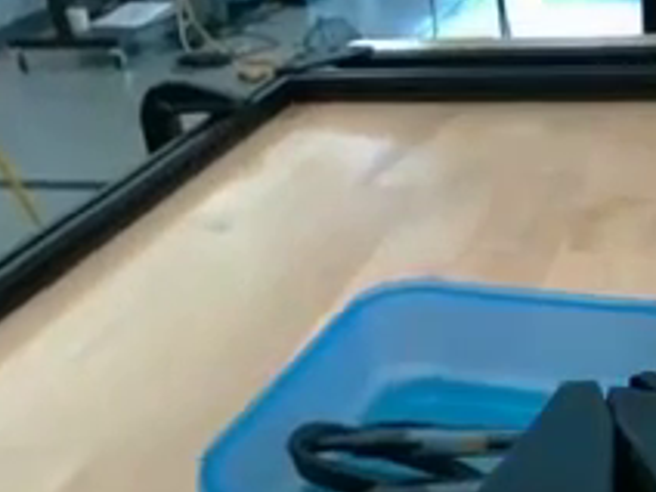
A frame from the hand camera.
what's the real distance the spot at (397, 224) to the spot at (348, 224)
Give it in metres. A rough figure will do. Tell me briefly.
A string stretched from the spot at (397, 224) to the spot at (348, 224) would measure 0.03 metres.
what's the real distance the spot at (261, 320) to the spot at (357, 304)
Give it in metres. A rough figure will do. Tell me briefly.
A string stretched from the spot at (261, 320) to the spot at (357, 304) would measure 0.10 metres.
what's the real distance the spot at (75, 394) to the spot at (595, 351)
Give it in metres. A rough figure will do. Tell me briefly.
A string stretched from the spot at (75, 394) to the spot at (595, 351) would measure 0.22 metres.
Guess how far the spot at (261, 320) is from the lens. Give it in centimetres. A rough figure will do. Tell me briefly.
The range from the camera to the spot at (261, 320) is 48 centimetres.
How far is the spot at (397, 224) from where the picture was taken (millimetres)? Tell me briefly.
The distance between the lens and the spot at (397, 224) is 558 millimetres.
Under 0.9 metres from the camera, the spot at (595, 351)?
yes
